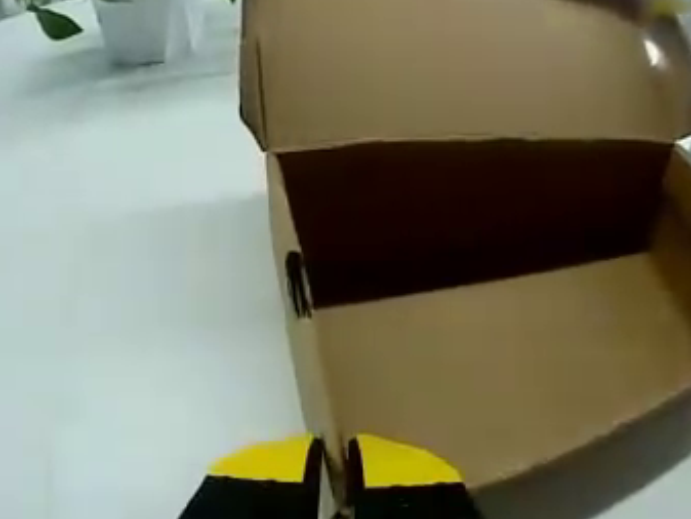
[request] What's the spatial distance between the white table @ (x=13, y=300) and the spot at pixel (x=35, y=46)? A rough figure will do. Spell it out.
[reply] Five hundred eighty-six millimetres
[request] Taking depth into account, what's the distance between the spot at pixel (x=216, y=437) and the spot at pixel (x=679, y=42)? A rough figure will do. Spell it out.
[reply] Four hundred twenty-three millimetres
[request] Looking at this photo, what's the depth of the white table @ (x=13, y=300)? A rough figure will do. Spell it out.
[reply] Two hundred thirty millimetres
